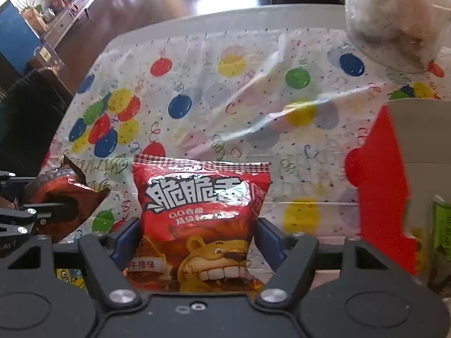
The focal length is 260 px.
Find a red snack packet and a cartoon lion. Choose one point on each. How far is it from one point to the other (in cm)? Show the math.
Red snack packet: pixel (200, 208), depth ≈ 12.6 cm
Cartoon lion: pixel (219, 259), depth ≈ 11.1 cm
Gap in the image plane ≈ 2.3 cm
Depth gap = 12.6 - 11.1 = 1.5 cm
Distance = √(gap in the image plane² + depth gap²) = √(2.3² + 1.5²) = 2.7 cm
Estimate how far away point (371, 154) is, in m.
0.20
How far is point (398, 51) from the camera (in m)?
0.30
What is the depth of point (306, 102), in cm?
31.7
